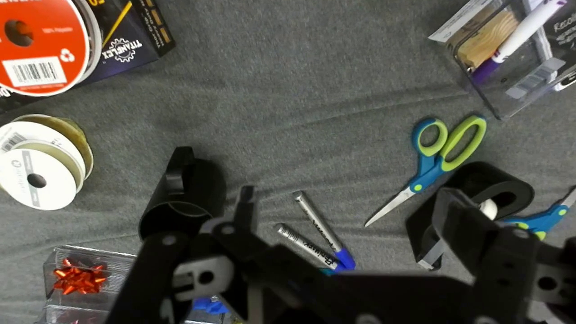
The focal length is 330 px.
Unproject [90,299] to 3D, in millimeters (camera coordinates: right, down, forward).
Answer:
(-299, 205, 498)

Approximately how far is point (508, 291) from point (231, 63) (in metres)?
0.336

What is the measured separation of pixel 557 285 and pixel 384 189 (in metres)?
0.348

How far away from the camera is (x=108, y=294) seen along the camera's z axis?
50.8 centimetres

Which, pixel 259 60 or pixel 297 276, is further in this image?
pixel 259 60

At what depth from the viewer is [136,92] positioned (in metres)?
0.371

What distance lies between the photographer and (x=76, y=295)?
1.620 ft

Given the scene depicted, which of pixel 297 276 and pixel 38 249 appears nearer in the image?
pixel 297 276

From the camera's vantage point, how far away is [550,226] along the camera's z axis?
19.72 inches

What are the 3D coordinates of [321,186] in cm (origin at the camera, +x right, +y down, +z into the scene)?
(4.4, 3.0, 44.9)

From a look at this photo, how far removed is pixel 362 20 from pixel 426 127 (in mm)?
151

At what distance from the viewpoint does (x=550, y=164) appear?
45.8cm

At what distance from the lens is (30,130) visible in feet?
1.168

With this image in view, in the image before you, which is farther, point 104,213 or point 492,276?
point 104,213

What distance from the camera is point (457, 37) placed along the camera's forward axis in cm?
33.1

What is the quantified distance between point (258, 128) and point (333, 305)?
340 millimetres

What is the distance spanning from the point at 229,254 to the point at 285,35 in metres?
0.298

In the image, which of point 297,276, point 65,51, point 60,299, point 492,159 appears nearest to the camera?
point 297,276

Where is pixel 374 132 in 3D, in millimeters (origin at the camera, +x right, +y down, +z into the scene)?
(108, -39, 413)

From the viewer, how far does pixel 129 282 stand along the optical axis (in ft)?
0.290

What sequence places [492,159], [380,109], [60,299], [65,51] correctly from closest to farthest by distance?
[65,51] → [380,109] → [492,159] → [60,299]

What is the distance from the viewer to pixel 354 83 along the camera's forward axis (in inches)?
14.99

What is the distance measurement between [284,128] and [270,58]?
3.30 inches
